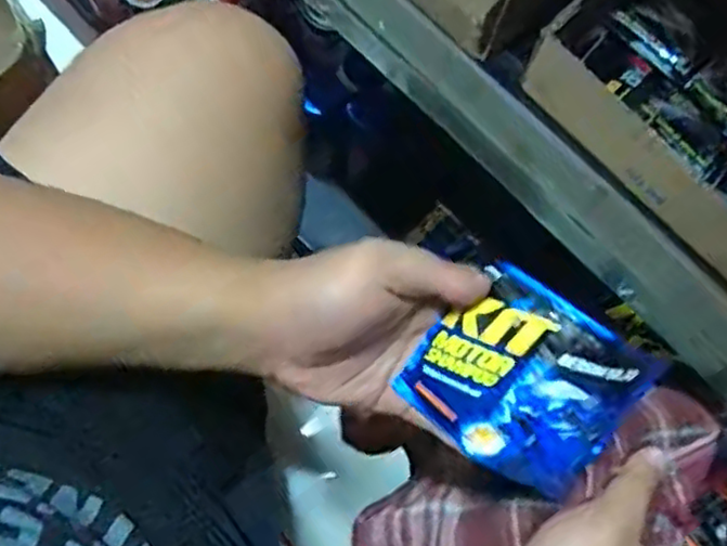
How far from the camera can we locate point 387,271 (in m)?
0.348

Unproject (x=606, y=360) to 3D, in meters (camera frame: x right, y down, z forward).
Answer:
(0.114, 0.041, 0.341)

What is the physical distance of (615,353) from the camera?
0.344 meters

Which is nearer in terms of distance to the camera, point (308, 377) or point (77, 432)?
point (308, 377)

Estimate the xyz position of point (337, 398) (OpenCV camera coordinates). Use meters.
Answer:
(-0.013, 0.065, 0.375)

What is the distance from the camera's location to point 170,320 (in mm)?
360

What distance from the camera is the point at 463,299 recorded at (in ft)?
1.152

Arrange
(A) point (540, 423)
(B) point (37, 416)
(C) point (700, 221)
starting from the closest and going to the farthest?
(A) point (540, 423) → (B) point (37, 416) → (C) point (700, 221)

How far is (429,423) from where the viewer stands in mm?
370

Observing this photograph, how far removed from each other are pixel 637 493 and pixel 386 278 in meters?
0.191

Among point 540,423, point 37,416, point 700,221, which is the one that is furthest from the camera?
point 700,221

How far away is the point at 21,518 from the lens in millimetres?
297

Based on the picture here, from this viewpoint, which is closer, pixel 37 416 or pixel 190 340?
pixel 190 340

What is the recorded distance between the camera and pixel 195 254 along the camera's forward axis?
37.0 cm

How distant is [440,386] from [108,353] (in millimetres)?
165

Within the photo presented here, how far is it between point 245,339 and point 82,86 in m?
0.203

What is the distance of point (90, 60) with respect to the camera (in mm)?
447

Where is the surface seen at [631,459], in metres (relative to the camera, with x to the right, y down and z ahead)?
(0.152, 0.106, 0.413)

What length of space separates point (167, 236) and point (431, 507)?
0.218m

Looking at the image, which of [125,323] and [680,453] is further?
[680,453]

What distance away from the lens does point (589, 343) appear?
0.342 m

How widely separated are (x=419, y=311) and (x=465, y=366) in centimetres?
3.6

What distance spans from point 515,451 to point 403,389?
0.206 feet
